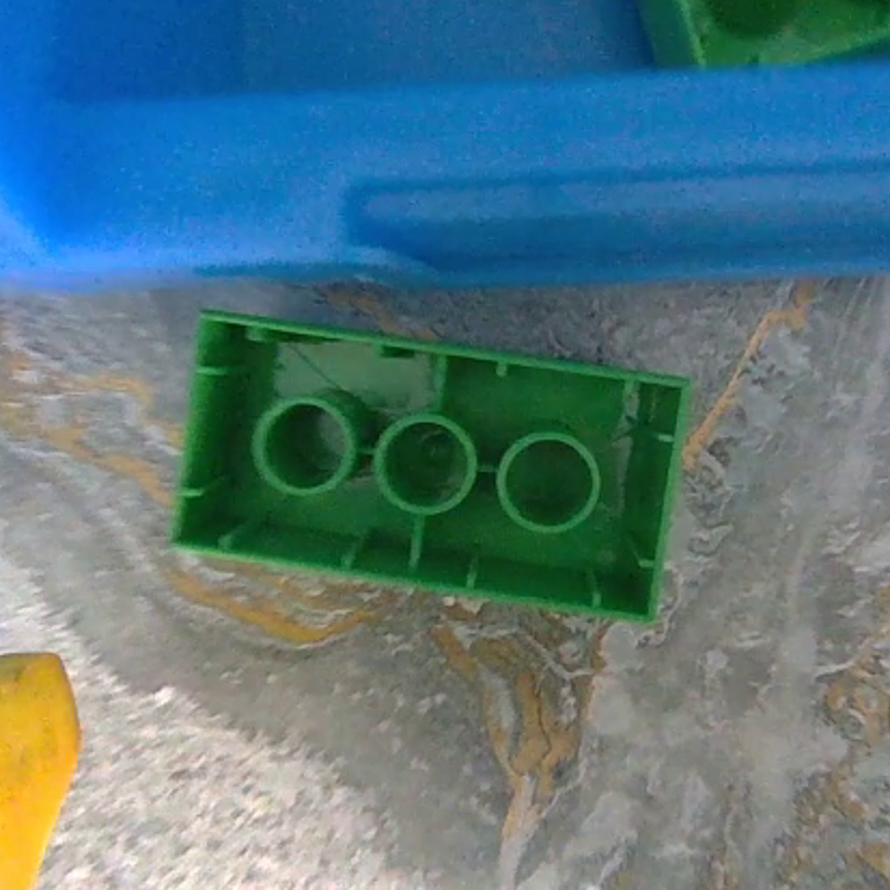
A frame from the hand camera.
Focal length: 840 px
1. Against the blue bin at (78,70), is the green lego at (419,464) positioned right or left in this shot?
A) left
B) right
B)
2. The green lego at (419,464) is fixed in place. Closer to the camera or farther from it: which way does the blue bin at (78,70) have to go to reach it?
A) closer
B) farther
B)
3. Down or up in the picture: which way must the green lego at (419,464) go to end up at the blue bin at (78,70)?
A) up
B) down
A)
